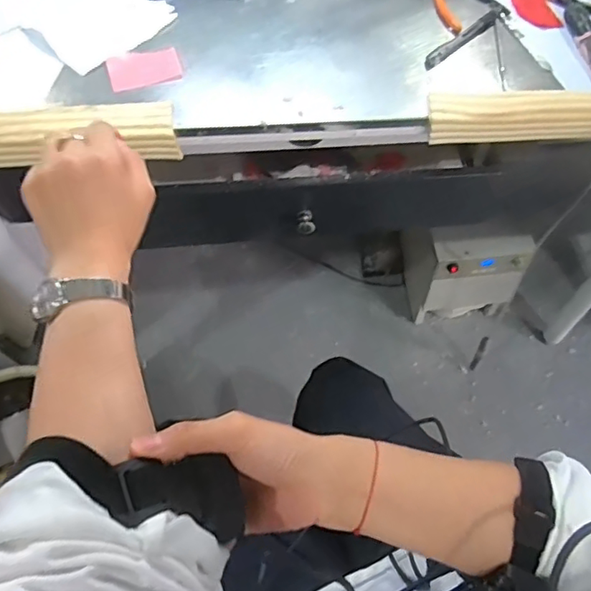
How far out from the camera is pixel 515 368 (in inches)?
47.12

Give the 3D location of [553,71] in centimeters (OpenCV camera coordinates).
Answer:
(31.2, -27.2, 57.8)

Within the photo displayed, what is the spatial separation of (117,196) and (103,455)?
0.186 metres

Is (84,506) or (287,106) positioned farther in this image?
(287,106)

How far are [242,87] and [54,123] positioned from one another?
0.188 meters

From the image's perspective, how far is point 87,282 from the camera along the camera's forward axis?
0.393 m

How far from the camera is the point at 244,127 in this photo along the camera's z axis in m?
0.556

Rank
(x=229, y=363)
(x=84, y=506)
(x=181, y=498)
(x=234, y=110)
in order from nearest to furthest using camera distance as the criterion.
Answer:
1. (x=84, y=506)
2. (x=181, y=498)
3. (x=234, y=110)
4. (x=229, y=363)

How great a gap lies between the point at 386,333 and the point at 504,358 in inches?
11.11

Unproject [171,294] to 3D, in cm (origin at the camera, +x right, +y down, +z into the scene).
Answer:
(-28.3, -1.2, 134.0)

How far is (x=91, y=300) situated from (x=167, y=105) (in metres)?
0.270

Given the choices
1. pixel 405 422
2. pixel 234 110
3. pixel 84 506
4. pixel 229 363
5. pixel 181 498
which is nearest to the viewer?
pixel 84 506

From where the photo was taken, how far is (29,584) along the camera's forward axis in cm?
28.2

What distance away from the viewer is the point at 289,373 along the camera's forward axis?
1304mm

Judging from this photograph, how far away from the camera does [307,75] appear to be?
0.579 metres

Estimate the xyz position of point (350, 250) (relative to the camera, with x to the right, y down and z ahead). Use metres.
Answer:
(0.154, -0.126, 1.417)

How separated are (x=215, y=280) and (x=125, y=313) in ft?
3.149

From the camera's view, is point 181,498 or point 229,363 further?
point 229,363

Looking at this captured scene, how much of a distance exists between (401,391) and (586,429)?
1.385ft

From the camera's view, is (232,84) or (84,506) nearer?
(84,506)

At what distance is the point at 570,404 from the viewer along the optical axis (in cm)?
117.5

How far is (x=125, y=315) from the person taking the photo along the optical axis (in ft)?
1.300

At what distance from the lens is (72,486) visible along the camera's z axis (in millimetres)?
314
